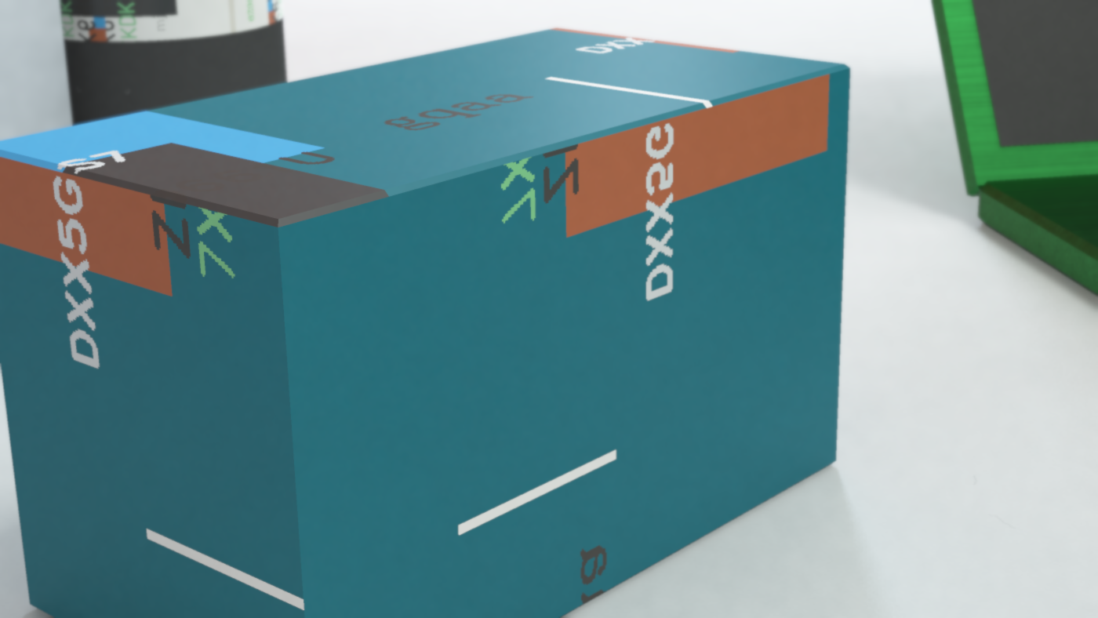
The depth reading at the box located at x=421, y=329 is 0.244m.
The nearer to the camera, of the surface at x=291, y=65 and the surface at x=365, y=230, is the surface at x=365, y=230.
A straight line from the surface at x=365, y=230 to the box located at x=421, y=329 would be 0.019m long.
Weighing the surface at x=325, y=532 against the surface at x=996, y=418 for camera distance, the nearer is the surface at x=325, y=532.
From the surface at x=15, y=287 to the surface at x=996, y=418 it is 0.198m.
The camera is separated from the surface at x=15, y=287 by 0.267m.
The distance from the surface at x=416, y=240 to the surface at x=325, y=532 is 0.041m.
